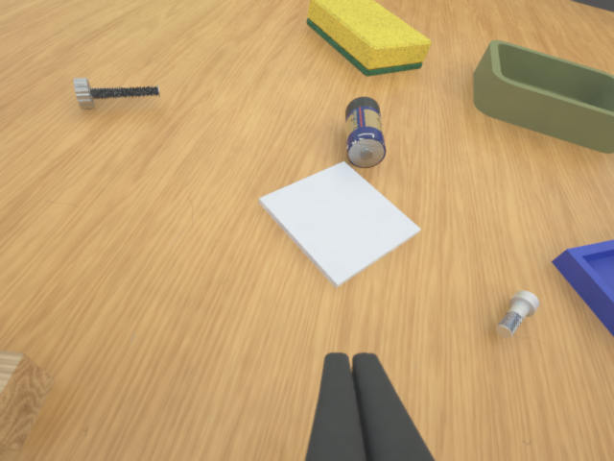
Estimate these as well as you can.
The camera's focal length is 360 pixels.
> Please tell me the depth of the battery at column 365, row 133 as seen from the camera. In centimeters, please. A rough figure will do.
24 cm.
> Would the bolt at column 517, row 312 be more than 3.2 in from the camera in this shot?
Yes.
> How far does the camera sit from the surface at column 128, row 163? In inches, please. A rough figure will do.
9 in.
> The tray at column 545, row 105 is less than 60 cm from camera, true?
Yes.
